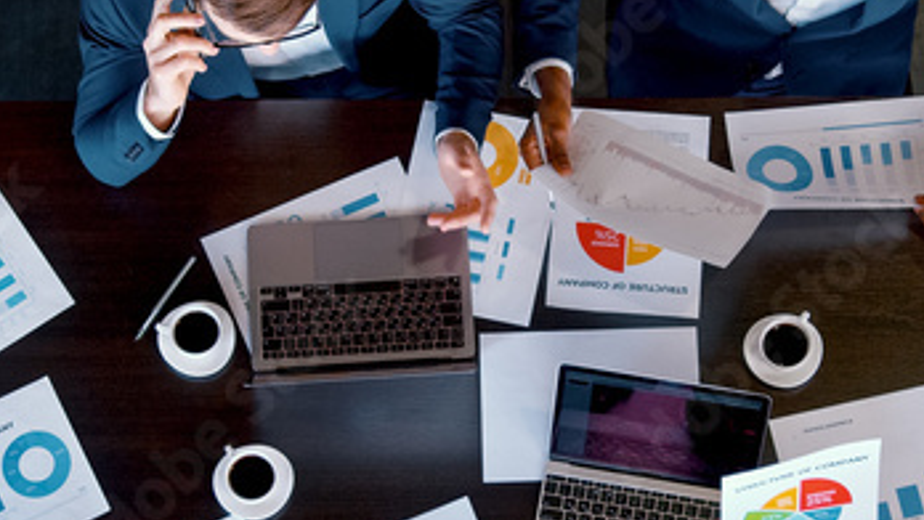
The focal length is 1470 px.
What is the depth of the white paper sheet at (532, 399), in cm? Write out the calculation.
Edge pixels: (479, 378), (699, 378)
True size ≈ 29.2 cm
Apparent size = 699 - 479 = 220 px
Depth = focal length · true size / apparent size = 1470 · 29.2 / 220 = 195.1 cm
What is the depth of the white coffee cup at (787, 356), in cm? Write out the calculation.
Edge pixels: (741, 351), (824, 351)
True size ≈ 10.9 cm
Apparent size = 824 - 741 = 83 px
Depth = focal length · true size / apparent size = 1470 · 10.9 / 83 = 193.0 cm
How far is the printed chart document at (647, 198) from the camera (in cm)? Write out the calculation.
Edge pixels: (568, 139), (759, 226)
True size ≈ 28.7 cm
Apparent size = √((759 - 568)² + (226 - 139)²) = 210 px
Depth = focal length · true size / apparent size = 1470 · 28.7 / 210 = 200.9 cm
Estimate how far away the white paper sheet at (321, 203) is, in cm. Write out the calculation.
Edge pixels: (220, 287), (411, 204)
True size ≈ 28.4 cm
Apparent size = √((411 - 220)² + (287 - 204)²) = 208 px
Depth = focal length · true size / apparent size = 1470 · 28.4 / 208 = 200.7 cm
